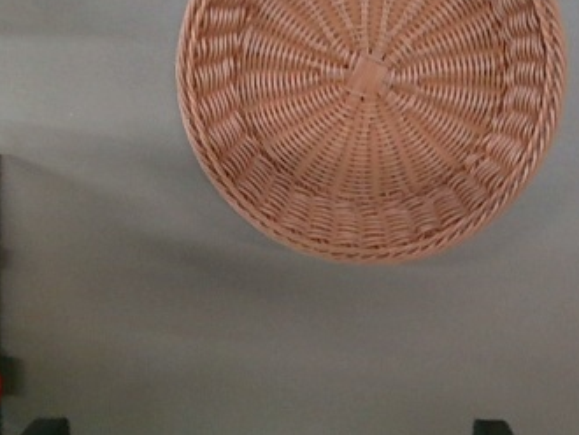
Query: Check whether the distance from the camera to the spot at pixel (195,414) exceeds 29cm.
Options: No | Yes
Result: Yes
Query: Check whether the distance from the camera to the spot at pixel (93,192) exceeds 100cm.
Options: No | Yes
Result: No
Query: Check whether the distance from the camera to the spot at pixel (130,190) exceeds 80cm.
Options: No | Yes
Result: No
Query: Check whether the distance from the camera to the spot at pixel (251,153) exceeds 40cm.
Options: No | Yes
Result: Yes
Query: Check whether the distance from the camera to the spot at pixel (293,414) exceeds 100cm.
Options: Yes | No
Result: No
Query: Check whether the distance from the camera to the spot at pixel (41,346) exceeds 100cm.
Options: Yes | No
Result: No
